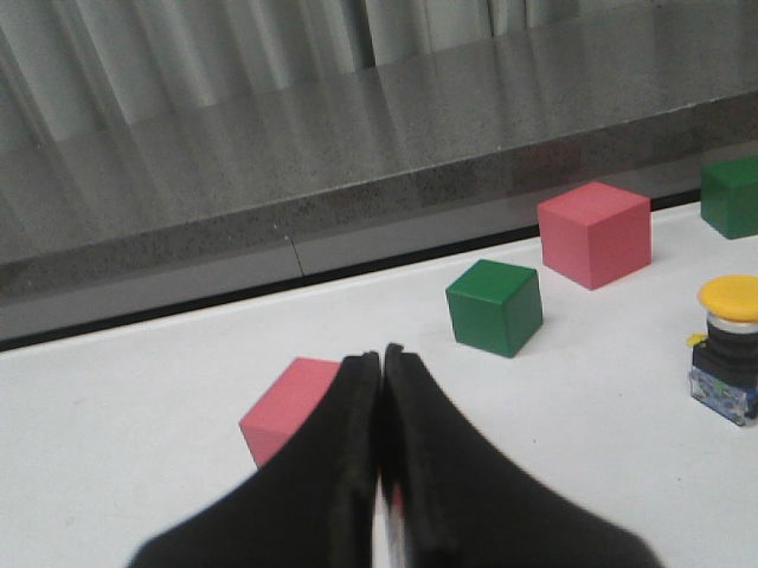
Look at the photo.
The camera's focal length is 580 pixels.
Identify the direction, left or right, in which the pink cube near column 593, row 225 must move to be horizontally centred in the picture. Left.
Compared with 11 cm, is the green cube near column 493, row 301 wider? No.
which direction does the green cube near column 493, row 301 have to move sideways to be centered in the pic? Left.
